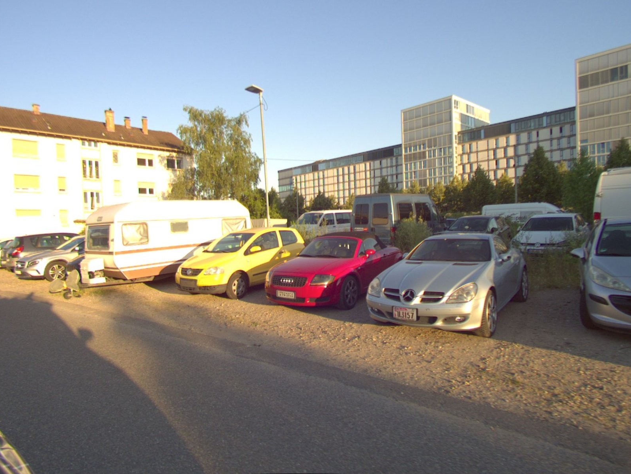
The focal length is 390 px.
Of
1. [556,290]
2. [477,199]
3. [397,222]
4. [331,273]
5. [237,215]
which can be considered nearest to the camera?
[331,273]

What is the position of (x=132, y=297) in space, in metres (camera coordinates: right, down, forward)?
(-4.60, 1.47, 9.71)

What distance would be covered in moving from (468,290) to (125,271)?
329 inches

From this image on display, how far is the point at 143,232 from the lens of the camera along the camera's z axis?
408 inches

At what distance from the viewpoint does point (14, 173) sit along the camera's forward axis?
3076 centimetres

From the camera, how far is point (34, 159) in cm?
3181

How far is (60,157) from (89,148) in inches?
96.0

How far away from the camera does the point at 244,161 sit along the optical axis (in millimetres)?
30786

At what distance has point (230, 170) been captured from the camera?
30365 millimetres

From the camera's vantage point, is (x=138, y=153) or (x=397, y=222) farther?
(x=138, y=153)

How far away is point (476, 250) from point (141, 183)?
122ft

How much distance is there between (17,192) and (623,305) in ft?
126

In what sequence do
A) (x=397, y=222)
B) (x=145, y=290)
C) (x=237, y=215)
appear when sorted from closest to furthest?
(x=145, y=290)
(x=237, y=215)
(x=397, y=222)

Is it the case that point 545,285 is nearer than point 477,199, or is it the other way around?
point 545,285

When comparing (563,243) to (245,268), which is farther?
(563,243)

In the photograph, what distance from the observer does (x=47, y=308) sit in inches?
335

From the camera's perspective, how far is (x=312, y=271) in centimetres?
706

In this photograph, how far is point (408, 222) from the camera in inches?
528

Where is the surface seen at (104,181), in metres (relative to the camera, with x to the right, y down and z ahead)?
(-19.41, -4.93, 35.44)

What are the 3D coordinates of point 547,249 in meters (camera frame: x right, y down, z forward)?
(6.70, 0.36, 11.63)

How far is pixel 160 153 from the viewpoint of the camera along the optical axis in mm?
39651

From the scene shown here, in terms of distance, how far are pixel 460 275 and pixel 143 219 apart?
825 cm

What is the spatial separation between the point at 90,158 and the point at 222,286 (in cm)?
3294
